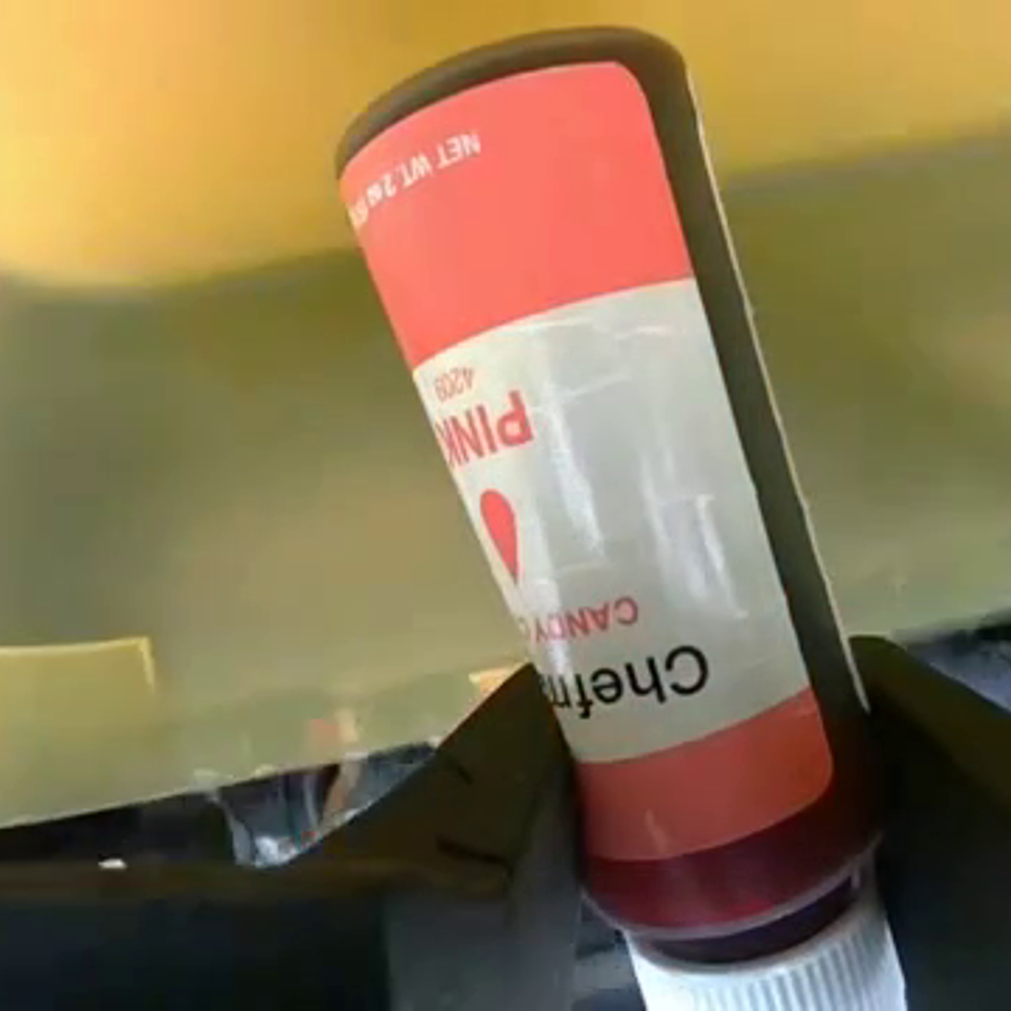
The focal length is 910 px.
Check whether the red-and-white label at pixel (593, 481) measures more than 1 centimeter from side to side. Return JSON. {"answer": true}
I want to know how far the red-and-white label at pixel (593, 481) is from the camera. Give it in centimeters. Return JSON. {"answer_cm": 7.1}
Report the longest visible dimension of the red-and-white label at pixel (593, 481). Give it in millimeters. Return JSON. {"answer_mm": 62}
